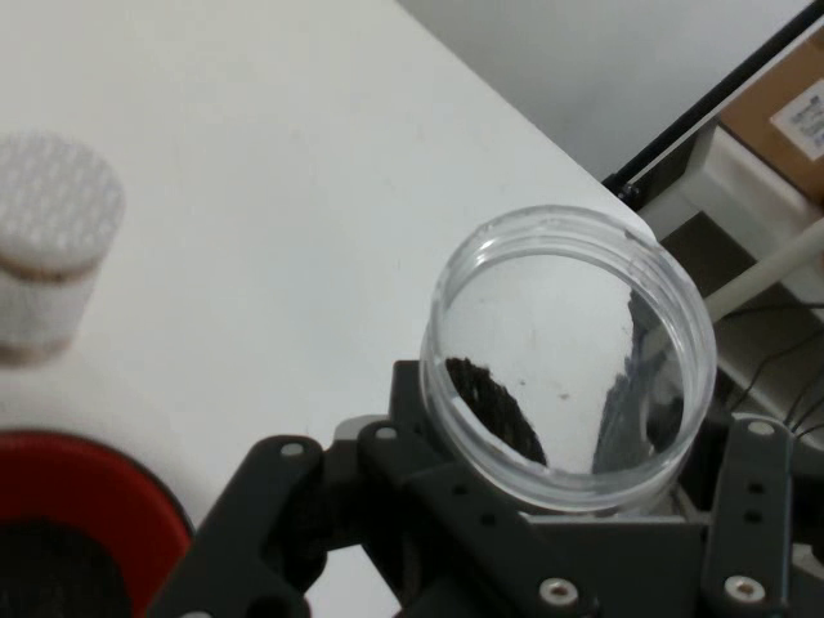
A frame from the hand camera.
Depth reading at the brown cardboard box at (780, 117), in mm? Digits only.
1237
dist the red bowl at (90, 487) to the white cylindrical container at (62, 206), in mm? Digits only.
132
